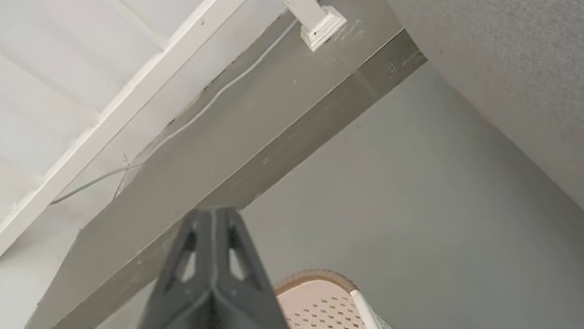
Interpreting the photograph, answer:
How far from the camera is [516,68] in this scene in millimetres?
306

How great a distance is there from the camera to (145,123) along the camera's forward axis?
108.4 cm

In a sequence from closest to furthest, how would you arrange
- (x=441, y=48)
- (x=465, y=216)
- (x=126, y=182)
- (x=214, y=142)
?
1. (x=441, y=48)
2. (x=465, y=216)
3. (x=214, y=142)
4. (x=126, y=182)

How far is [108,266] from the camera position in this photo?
886 millimetres

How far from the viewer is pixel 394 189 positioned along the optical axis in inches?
25.66

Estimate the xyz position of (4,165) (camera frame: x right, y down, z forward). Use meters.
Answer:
(-0.554, 0.000, 0.804)

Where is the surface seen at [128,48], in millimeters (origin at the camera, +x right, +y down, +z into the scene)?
(-359, -259, 983)

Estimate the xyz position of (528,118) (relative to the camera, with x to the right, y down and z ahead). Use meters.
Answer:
(0.151, -0.029, 0.337)

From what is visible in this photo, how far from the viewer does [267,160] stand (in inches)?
30.77

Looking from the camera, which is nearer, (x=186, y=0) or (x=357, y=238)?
(x=357, y=238)

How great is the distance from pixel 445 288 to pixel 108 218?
0.76m

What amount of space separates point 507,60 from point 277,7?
0.77 metres

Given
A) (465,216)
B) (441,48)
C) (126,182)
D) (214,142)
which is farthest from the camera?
(126,182)

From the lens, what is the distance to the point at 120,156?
107.8 cm

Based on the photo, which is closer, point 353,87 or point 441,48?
point 441,48

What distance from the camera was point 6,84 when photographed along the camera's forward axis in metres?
0.94

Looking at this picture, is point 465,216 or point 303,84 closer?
point 465,216

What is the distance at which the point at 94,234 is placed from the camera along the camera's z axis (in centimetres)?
100.8

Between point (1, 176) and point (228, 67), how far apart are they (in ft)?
1.87

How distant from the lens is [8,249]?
95.3 cm

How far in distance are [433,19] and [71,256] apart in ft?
3.13

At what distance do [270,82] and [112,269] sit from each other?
1.570ft

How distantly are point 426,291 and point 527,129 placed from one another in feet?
0.83
